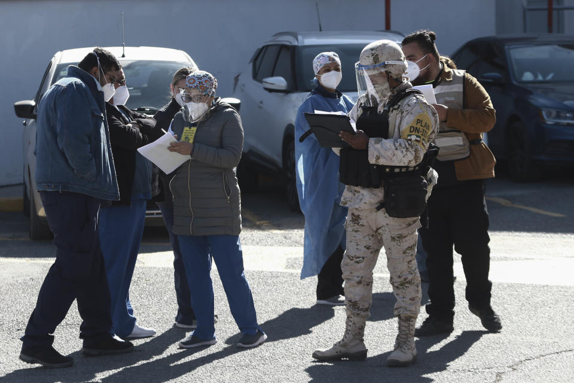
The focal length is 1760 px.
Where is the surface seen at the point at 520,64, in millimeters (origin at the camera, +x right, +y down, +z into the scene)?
(3127, -1702, 23594)

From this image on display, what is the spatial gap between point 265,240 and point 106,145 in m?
7.26

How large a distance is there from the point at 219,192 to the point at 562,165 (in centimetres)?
1193

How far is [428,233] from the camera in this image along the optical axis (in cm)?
1163

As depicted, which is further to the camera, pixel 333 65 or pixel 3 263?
pixel 3 263

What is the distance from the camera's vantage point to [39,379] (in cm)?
978

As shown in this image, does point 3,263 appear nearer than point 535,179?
Yes

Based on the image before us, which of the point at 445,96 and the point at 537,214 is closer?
the point at 445,96

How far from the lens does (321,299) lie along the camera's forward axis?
511 inches

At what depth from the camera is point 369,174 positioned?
32.0 ft

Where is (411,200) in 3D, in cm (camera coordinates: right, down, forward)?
(67, 5, 951)

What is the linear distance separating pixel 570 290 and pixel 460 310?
1.22 m

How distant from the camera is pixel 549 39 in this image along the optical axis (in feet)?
81.0

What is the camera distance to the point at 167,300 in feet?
43.0

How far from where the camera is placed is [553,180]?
2339 centimetres

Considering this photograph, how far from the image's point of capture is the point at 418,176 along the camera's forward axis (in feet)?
31.9

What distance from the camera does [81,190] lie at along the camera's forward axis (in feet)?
32.7

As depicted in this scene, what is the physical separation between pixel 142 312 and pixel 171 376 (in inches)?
103

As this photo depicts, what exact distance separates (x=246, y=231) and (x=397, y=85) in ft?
28.8

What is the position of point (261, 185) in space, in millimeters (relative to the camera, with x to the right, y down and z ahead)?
(-356, -88, 24687)

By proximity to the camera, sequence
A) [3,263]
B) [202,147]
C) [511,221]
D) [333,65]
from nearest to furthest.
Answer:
[202,147] < [333,65] < [3,263] < [511,221]

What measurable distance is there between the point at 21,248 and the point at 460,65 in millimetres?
10414

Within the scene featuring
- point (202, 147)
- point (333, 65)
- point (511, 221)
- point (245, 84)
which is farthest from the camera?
point (245, 84)
